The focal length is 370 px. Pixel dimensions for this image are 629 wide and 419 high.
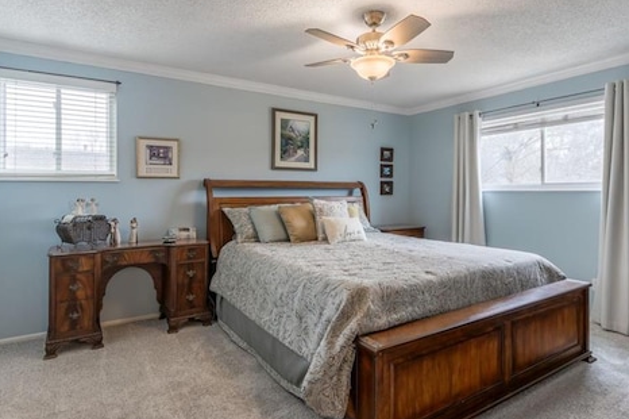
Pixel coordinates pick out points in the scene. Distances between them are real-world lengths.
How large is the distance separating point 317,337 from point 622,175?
3.25 metres

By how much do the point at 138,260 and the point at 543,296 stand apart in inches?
126

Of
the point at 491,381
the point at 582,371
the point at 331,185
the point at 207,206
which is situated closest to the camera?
the point at 491,381

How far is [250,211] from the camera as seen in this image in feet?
12.6

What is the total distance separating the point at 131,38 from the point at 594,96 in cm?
434

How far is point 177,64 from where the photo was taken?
362cm

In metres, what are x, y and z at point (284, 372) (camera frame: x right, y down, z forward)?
(-0.20, 1.04, 2.47)

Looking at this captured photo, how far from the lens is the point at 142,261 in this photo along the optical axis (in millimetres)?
3345

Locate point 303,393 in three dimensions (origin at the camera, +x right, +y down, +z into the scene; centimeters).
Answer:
(-6, 96, 201)

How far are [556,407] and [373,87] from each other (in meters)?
3.51

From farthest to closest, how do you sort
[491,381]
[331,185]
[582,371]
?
[331,185] > [582,371] > [491,381]

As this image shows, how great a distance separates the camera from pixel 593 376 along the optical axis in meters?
2.69

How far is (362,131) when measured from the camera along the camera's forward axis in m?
5.20

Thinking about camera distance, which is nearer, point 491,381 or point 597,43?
point 491,381

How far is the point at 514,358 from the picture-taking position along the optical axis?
2.42 m

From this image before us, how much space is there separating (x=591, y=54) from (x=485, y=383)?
3088mm

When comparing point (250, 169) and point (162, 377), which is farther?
point (250, 169)

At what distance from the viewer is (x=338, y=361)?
1903 millimetres

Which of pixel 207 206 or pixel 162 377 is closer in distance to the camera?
pixel 162 377

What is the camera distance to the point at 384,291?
82.6 inches

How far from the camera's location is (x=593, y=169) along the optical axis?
3765 mm

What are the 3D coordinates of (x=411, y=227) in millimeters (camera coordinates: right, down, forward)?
(1308, 234, 5117)

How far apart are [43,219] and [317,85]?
3091 millimetres
